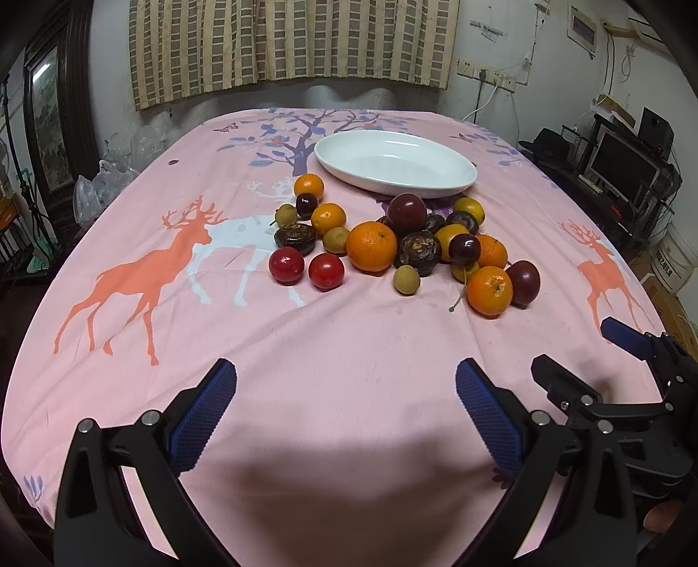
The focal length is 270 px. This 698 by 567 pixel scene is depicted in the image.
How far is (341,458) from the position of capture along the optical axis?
13.7 cm

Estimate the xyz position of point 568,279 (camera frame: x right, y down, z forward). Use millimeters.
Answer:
(275, -10, 246)

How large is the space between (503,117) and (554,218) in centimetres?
109.9

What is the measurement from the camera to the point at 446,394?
0.165 m

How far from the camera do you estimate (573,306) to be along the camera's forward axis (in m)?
0.220

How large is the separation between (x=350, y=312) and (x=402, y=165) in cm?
31.6

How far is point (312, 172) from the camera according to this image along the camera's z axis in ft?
1.243

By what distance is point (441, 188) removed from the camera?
0.295 meters

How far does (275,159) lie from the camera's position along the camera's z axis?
1.372 feet

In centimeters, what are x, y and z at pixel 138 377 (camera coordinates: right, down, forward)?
(-16.1, 7.1, 15.5)

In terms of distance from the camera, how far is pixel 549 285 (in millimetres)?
242

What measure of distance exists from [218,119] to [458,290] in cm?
78.6

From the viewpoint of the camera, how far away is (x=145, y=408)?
5.48 inches

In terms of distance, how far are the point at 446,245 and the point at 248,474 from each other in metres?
0.246

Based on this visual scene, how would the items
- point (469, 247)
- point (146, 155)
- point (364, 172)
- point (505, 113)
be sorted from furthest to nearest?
point (505, 113), point (146, 155), point (364, 172), point (469, 247)

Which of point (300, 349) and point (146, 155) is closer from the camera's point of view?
point (300, 349)

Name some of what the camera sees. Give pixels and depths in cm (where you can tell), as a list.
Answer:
- checked curtain [287, 39]
- empty white oval dish [453, 172]: 39.6 cm

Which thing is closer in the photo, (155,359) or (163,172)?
(155,359)
